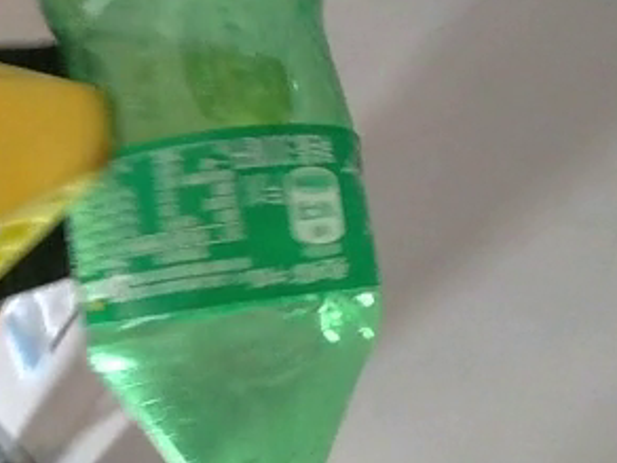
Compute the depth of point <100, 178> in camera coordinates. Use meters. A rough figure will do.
0.15
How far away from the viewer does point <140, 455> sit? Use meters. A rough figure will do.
0.52
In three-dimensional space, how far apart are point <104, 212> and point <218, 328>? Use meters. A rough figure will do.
0.03
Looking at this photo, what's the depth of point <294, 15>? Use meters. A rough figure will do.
0.16
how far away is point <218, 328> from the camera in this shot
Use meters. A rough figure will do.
0.15
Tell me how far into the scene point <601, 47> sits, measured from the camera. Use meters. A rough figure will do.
0.43
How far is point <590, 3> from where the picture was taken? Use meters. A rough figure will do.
0.44
